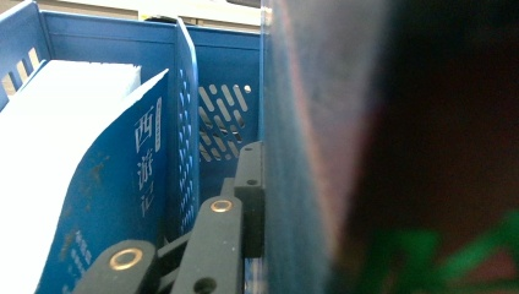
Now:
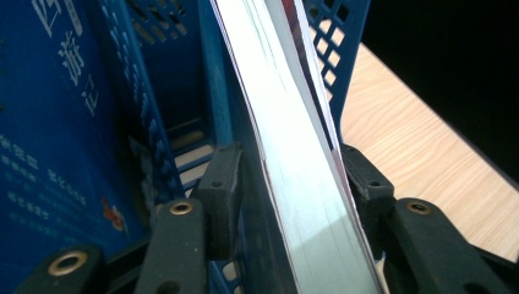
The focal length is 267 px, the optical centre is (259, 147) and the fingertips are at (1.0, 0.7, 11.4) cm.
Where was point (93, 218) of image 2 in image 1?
out of view
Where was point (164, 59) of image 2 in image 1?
[215, 174]
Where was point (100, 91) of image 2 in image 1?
[156, 196]
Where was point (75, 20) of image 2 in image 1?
[157, 141]
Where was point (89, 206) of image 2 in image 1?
out of view
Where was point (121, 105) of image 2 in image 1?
[167, 209]
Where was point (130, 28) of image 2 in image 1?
[196, 149]
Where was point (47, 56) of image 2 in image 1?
[129, 166]
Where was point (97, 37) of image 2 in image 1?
[168, 153]
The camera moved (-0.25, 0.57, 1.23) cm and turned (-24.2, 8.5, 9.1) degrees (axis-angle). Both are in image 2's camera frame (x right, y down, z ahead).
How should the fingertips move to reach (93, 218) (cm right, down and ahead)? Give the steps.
In image 1: out of view, so can't triangulate
Depth ≈ 12.7 cm
Right of the camera = (x − centre x) × depth ÷ focal length = (93 − 259) × 12.7 ÷ 267 = -7.9 cm
Down from the camera = (y − centre y) × depth ÷ focal length = (218 − 147) × 12.7 ÷ 267 = 3.4 cm
Offset = (right, down, depth) − fingertips = (-7.9, 3.4, 12.7) − (1.0, 0.7, 11.4) = (-8.9, 2.7, 1.3) cm
Would closing now pinch that exact spot? no
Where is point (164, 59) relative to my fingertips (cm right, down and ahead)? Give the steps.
In image 1: (215, 174)
Lens distortion: small
With the camera's turn undone = (215, 174) rotated by (24.2, -8.5, -9.1) degrees = (165, 68)
Parallax in y = 68 − 59 = 9 px, too small to triangulate
Depth ≈ 25.9 cm
Right of the camera = (x − centre x) × depth ÷ focal length = (164 − 259) × 25.9 ÷ 267 = -9.2 cm
Down from the camera = (y − centre y) × depth ÷ focal length = (59 − 147) × 25.9 ÷ 267 = -8.5 cm
Offset = (right, down, depth) − fingertips = (-9.2, -8.5, 25.9) − (1.0, 0.7, 11.4) = (-10.2, -9.2, 14.5) cm
Would closing now pinch that exact spot? no
